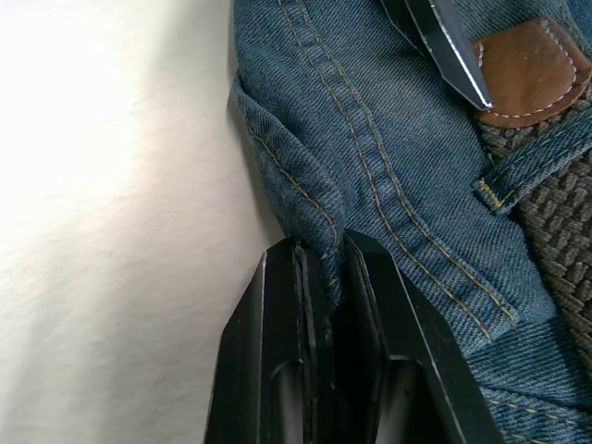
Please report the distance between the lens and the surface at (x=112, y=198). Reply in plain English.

From the lens, the surface at (x=112, y=198) is about 4.3 inches away.

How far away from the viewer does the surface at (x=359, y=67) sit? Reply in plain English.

The surface at (x=359, y=67) has a depth from the camera of 4.7 inches.

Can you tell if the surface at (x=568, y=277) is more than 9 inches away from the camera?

No

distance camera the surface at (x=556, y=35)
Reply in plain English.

The range from the camera to the surface at (x=556, y=35) is 4.5 inches.

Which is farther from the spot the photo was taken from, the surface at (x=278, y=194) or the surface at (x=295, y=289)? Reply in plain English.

When the surface at (x=278, y=194) and the surface at (x=295, y=289) are compared by camera distance, the farther is the surface at (x=278, y=194).

